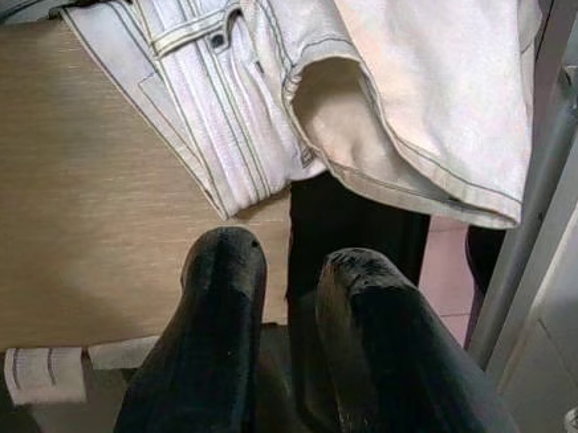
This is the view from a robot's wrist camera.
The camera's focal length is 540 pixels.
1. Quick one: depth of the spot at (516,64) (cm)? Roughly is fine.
Depth: 33 cm.
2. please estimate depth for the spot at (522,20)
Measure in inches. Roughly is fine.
Somewhere near 13 in.
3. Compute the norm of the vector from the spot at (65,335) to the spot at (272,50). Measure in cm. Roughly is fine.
Best guess: 33 cm.
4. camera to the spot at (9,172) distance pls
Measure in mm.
Its depth is about 373 mm.
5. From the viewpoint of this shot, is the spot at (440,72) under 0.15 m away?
No.
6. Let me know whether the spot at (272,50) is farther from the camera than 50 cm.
No.
